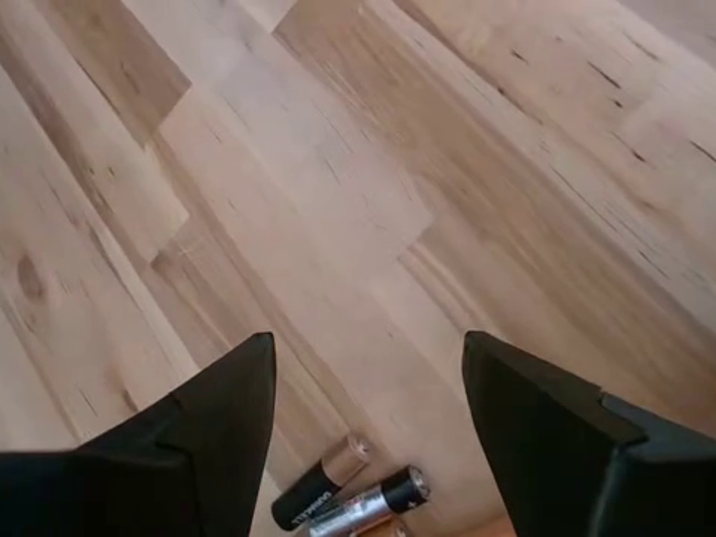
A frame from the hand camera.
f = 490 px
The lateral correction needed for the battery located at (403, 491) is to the right.
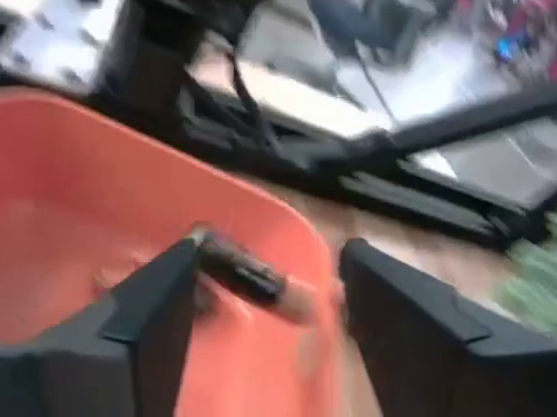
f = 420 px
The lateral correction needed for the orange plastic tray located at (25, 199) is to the left.
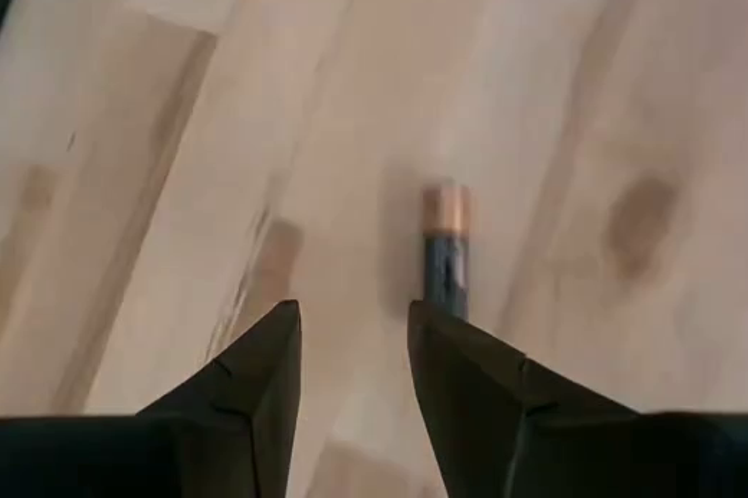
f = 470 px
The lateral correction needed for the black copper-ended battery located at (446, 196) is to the right.
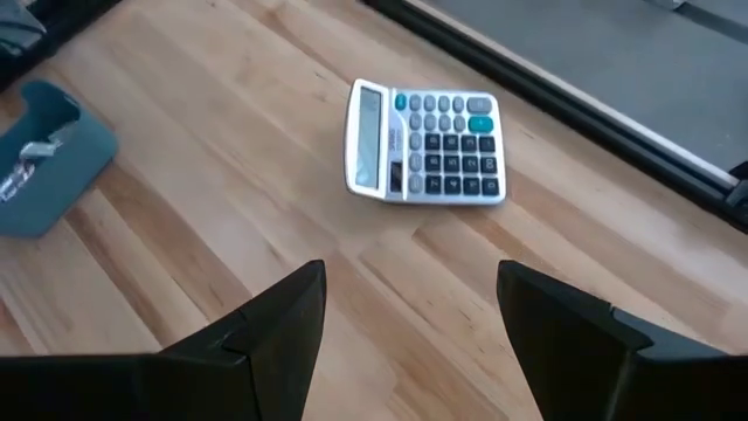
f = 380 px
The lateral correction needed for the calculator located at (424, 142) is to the right.
